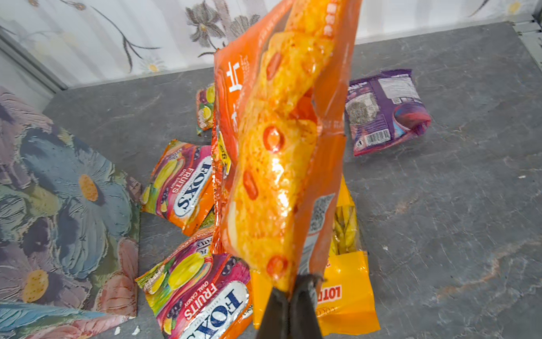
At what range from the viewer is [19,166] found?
0.281 m

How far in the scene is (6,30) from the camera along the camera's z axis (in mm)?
649

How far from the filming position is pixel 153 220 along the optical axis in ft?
1.534

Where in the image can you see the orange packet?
(285, 119)

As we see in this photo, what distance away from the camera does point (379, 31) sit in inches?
21.53

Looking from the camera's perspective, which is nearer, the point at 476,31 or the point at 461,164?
the point at 461,164

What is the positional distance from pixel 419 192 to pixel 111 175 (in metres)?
0.464

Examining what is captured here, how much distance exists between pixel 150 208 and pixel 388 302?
0.368 metres

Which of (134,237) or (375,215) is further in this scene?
(134,237)

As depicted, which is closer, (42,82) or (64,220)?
(64,220)

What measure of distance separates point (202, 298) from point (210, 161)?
7.14 inches

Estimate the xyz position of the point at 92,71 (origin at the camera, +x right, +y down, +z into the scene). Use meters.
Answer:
(-0.484, -0.252, 0.731)

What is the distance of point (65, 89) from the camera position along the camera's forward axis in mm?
783

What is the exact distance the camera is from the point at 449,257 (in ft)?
1.059

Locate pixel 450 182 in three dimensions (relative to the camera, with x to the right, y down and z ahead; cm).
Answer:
(25.2, 1.6, 36.0)

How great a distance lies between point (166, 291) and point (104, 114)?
0.476m

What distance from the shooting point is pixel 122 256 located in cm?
39.8

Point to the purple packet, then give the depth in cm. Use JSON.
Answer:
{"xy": [387, 110], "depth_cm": 39.6}

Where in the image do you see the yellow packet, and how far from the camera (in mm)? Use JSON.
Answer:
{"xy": [348, 282], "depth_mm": 290}

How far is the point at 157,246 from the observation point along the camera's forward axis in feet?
1.453
